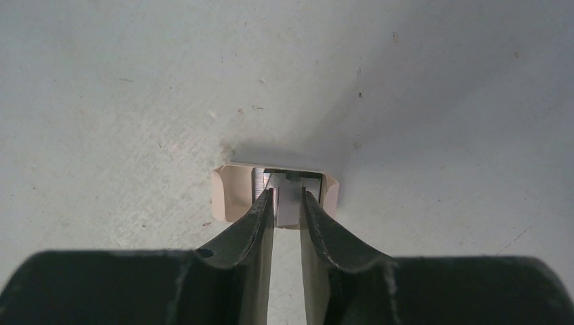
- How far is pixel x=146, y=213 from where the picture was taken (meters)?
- 0.183 metres
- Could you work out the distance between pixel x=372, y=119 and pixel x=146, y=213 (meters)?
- 0.147 metres
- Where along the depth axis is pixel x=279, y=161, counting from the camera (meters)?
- 0.161 metres
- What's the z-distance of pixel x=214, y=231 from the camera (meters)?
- 0.184 metres
